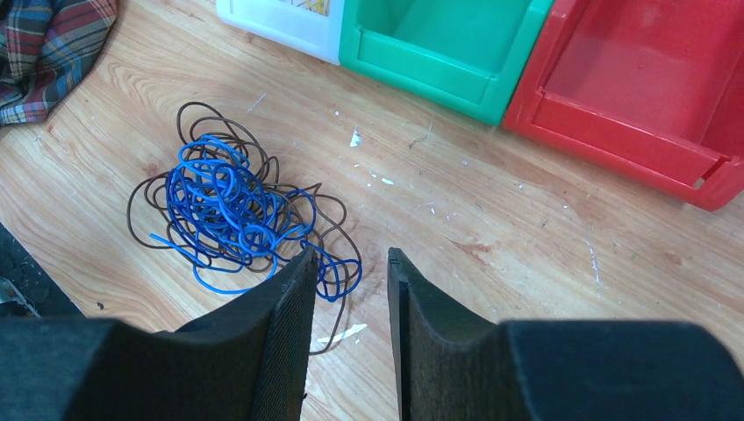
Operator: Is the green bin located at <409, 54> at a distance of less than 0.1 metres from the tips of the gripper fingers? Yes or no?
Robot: no
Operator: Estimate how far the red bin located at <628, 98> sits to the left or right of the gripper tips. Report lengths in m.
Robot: 0.177 to the right
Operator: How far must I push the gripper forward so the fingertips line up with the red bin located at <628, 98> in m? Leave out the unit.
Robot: 0.133
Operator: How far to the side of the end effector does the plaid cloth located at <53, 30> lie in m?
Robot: 0.278 to the left
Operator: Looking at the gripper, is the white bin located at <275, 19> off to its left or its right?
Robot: left
